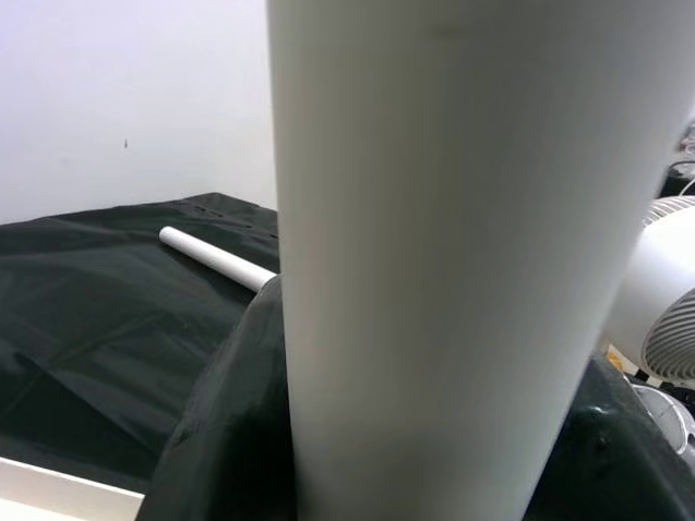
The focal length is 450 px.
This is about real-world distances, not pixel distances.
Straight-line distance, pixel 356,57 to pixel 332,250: 2.3 centimetres.
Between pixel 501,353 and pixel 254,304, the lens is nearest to pixel 501,353.
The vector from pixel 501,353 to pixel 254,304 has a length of 4.2 centimetres.
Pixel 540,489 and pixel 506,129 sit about 5.1 centimetres from each other.
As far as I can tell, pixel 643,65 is 4.3 centimetres from the camera.
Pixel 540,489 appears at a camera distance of 6.3 centimetres.
